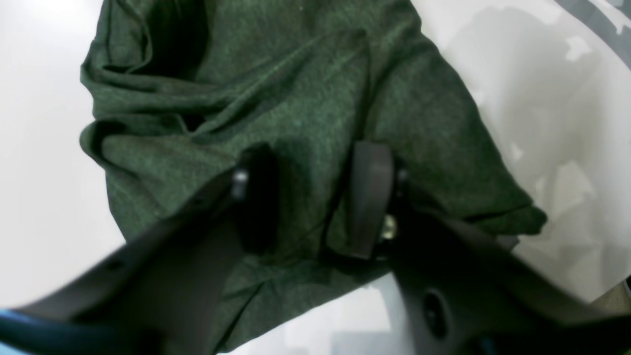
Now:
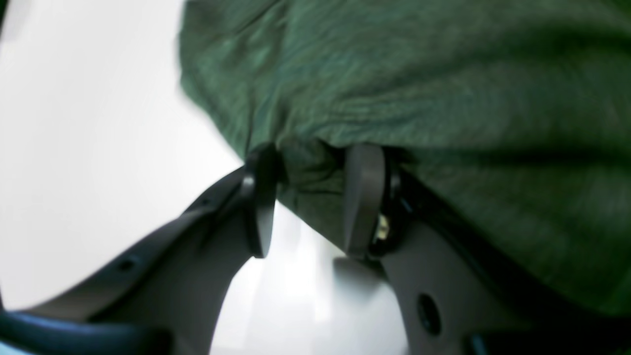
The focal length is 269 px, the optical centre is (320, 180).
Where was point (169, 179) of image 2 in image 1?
[23, 238]
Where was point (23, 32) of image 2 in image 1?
out of view
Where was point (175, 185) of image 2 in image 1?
[28, 241]
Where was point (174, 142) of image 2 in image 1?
[28, 206]
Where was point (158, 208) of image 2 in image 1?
[11, 265]
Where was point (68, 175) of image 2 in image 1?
out of view
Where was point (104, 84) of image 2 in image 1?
out of view
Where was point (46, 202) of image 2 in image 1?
out of view
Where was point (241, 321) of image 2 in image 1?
hidden
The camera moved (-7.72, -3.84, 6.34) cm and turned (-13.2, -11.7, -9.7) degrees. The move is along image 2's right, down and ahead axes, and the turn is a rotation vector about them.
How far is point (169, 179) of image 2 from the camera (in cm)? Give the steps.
Match in image 1: (23, 238)
Lens distortion: too large to triangulate
Depth ~ 15.8 cm
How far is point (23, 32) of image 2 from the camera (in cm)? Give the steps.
Match in image 1: out of view, so can't triangulate
Depth ~ 22.1 cm
